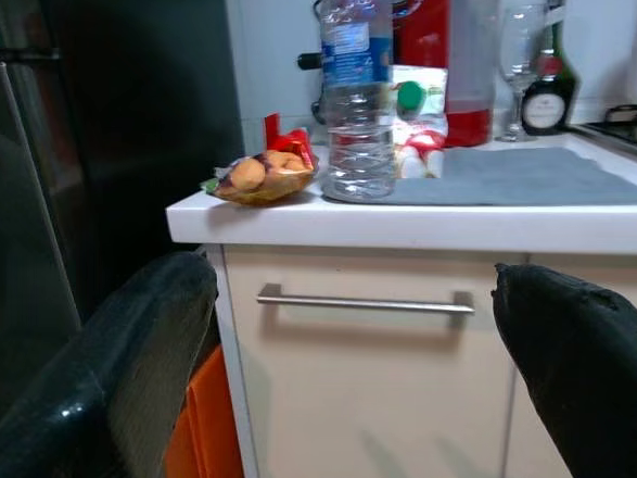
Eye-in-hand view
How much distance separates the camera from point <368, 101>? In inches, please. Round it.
Around 15 inches.
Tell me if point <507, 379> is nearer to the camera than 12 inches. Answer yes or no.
No.
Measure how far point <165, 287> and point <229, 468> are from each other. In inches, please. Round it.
Around 24 inches.
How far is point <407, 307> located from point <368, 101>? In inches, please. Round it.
Around 8 inches.
